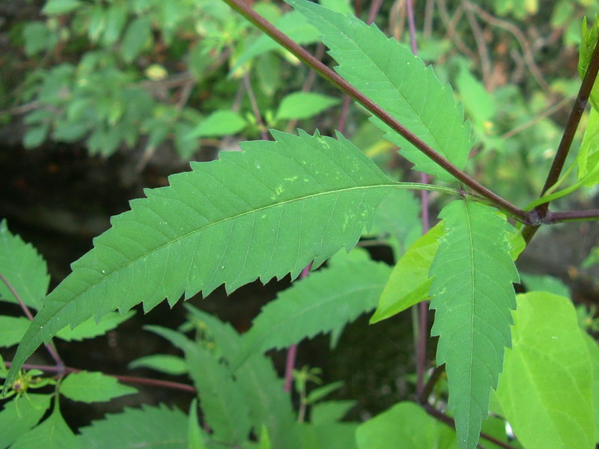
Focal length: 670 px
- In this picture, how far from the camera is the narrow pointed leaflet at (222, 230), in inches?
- About 5.4 in from the camera.
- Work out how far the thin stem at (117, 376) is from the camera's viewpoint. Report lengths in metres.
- It's 0.184 m away.
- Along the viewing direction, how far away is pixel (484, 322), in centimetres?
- Depth: 13.4 cm.
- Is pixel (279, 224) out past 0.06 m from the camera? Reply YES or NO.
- YES
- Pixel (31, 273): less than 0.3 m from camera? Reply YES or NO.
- YES
